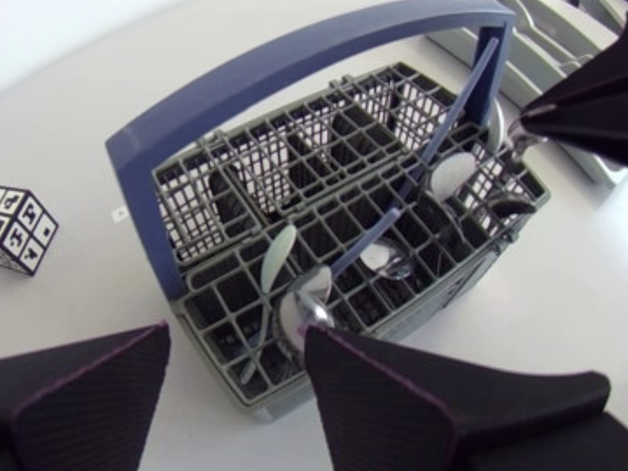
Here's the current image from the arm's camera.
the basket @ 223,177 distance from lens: 0.217 metres
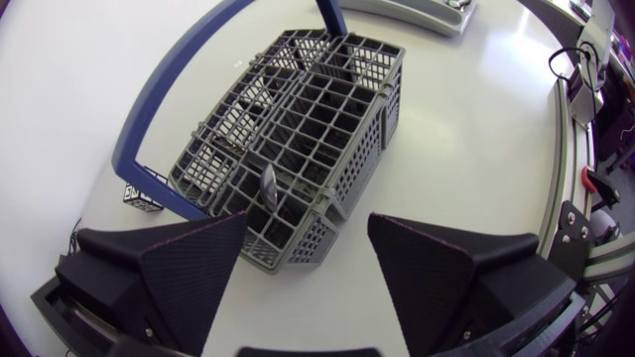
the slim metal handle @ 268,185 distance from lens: 0.135 metres
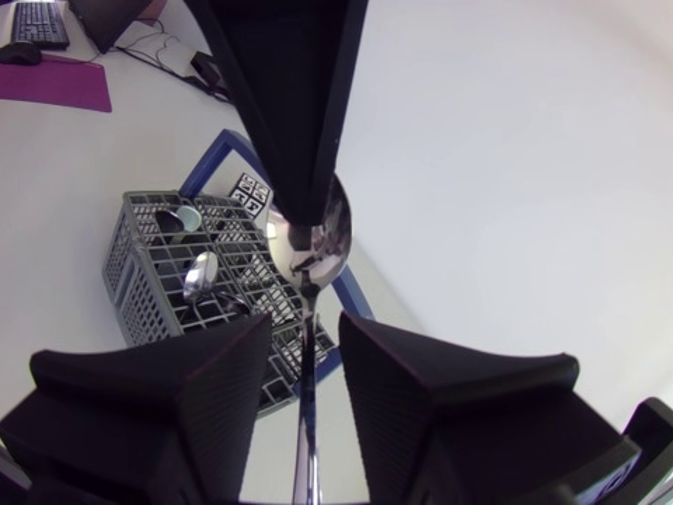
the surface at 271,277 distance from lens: 0.311 metres
